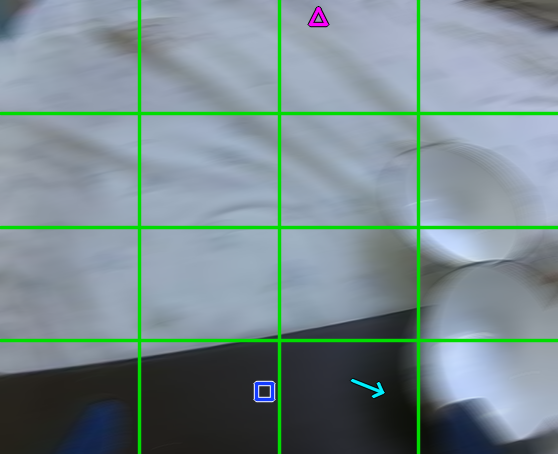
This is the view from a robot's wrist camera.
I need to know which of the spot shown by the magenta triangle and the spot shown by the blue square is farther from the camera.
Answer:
the spot shown by the magenta triangle
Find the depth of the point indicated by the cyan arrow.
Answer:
8.9 in
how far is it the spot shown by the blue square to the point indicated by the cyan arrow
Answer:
3.0 in
